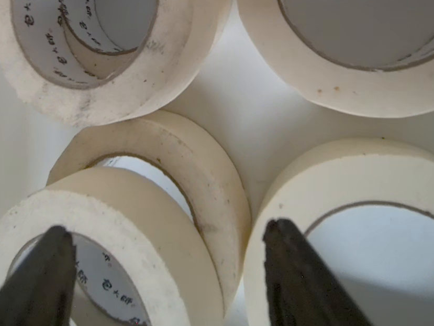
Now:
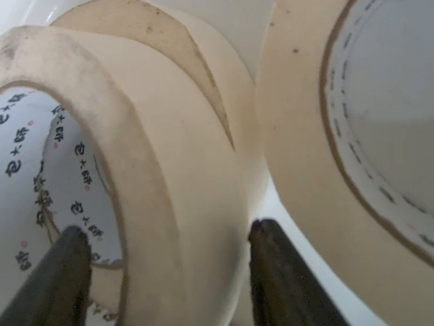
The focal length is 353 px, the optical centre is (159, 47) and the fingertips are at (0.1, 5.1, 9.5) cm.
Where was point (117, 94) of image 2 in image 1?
out of view
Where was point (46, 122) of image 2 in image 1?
out of view
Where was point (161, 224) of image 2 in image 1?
out of view
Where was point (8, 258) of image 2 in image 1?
[42, 33]
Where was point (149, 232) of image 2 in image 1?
out of view
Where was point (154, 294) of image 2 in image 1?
[171, 22]
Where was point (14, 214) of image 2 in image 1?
[46, 8]
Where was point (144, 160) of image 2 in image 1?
out of view
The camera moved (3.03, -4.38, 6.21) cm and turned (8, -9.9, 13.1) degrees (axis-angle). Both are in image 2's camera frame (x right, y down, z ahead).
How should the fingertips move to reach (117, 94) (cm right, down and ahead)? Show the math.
In image 1: out of view, so can't triangulate
Estimated depth ≈ 8.4 cm
Right of the camera = (x - centre x) * depth / focal length = (117 - 159) * 8.4 / 353 = -1.0 cm
Down from the camera = (y - centre y) * depth / focal length = (94 - 47) * 8.4 / 353 = 1.1 cm
Offset = (right, down, depth) - fingertips = (-1.0, 1.1, 8.4) - (0.1, 5.1, 9.5) = (-1.1, -4.0, -1.1) cm
Between the fingers? no
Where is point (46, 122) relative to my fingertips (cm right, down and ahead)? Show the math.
In image 1: out of view, so can't triangulate
Estimated depth ≈ 13.1 cm
Right of the camera ≈ -4.2 cm
Down from the camera ≈ 2.6 cm
Offset = (right, down, depth) - fingertips = (-4.2, 2.6, 13.1) - (0.1, 5.1, 9.5) = (-4.3, -2.5, 3.6) cm
Between the fingers? no
